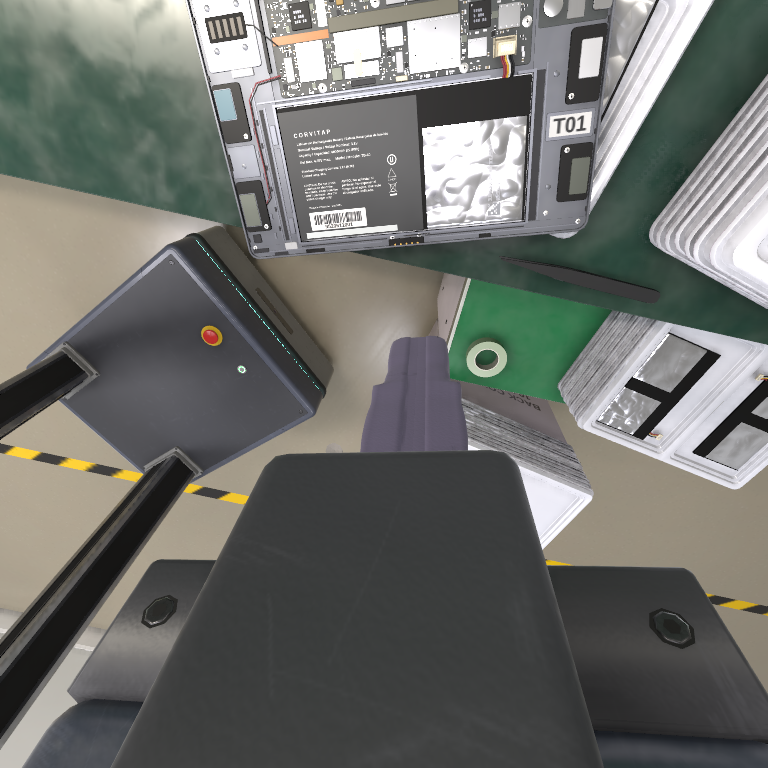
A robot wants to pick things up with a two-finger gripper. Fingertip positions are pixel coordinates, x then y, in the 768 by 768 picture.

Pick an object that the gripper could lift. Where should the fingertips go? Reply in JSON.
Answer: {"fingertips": [[561, 295], [581, 254]]}

